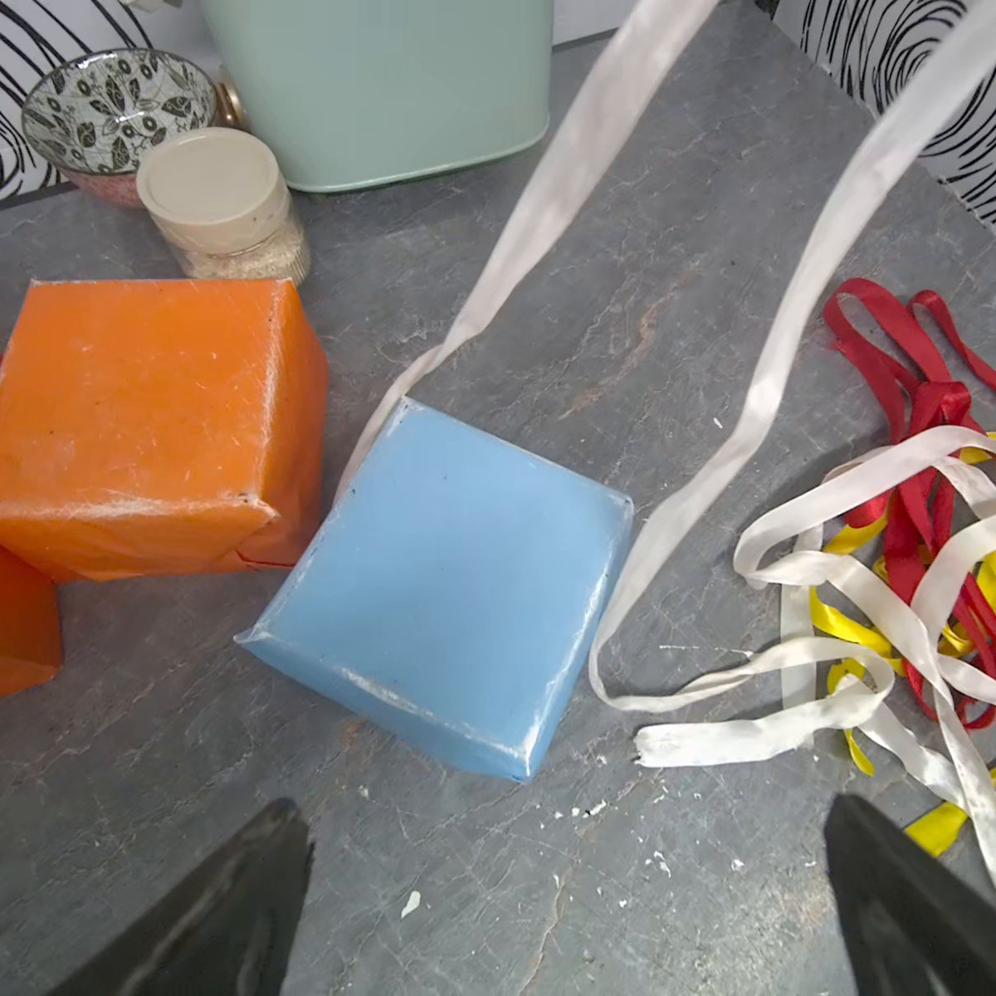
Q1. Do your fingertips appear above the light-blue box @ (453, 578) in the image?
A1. no

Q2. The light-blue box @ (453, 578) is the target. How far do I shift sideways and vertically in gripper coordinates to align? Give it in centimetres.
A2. 4.9cm left; 5.5cm down

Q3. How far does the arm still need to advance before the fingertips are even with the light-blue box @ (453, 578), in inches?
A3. 5.9in

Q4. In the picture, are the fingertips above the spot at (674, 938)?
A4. yes

